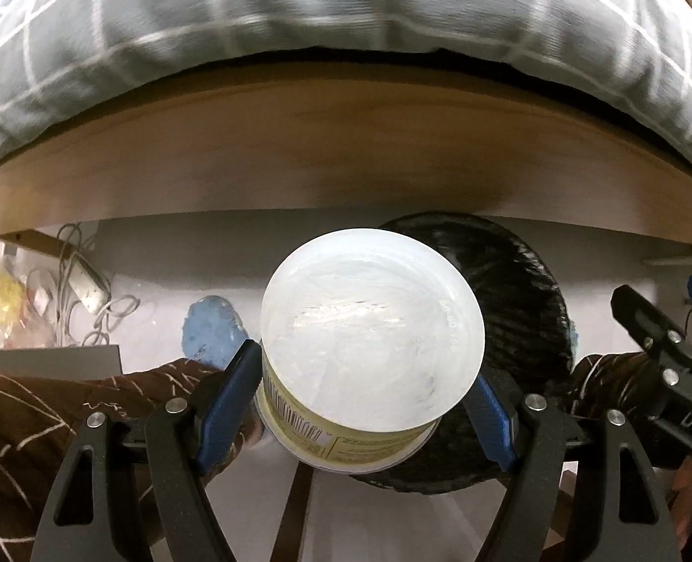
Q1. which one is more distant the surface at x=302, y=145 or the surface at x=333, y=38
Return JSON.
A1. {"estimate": "surface at x=302, y=145"}

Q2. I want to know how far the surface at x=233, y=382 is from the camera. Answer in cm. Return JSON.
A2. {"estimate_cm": 8.8}

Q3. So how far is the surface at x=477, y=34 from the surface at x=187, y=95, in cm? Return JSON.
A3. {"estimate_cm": 12.6}

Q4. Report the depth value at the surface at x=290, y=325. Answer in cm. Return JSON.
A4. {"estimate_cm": 7.7}

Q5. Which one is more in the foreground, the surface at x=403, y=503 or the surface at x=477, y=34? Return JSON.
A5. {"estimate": "surface at x=477, y=34"}

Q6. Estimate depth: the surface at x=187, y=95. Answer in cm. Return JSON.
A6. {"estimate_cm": 11.2}

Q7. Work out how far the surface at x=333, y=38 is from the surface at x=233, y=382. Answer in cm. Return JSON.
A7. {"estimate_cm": 11.2}

